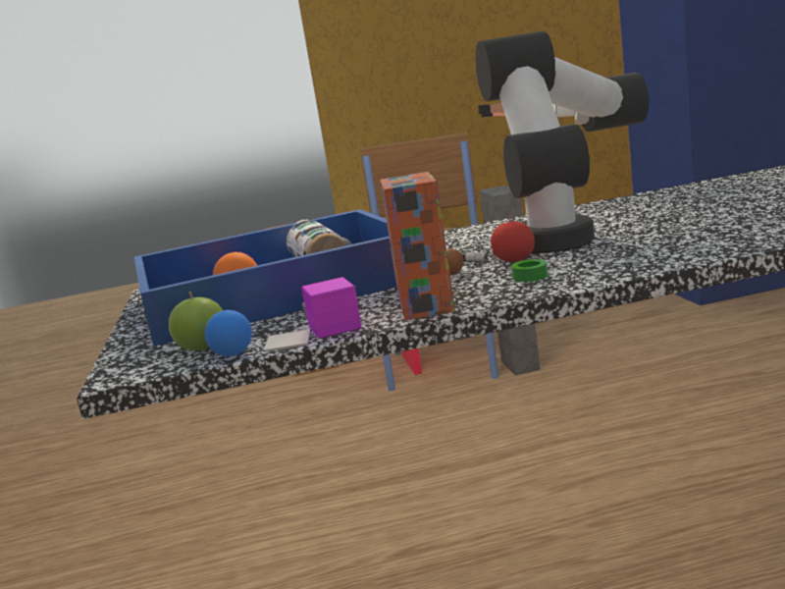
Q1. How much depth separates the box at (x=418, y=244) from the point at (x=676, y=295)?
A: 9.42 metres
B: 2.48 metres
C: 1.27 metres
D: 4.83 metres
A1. B

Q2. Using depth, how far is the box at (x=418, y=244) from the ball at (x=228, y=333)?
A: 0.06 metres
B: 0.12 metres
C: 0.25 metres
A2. C

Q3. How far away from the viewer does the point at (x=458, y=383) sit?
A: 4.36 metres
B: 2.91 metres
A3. B

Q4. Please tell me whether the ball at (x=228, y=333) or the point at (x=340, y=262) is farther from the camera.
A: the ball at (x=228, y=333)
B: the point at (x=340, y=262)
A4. B

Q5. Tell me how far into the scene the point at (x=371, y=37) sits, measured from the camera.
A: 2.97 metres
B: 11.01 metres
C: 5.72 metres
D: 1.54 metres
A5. C

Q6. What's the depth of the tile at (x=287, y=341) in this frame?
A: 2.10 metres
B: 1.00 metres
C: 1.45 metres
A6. B

